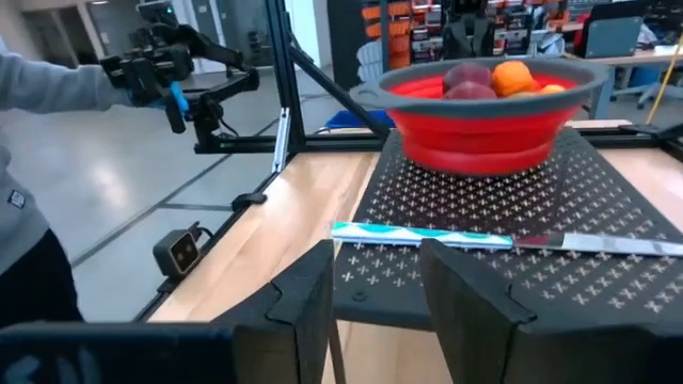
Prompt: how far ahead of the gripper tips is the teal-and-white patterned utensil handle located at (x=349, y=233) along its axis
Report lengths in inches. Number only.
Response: 4.7

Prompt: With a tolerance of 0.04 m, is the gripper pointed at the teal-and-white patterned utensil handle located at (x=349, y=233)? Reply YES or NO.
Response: NO

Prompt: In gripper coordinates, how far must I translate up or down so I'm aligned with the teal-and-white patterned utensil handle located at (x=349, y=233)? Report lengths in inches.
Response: down by 2.1

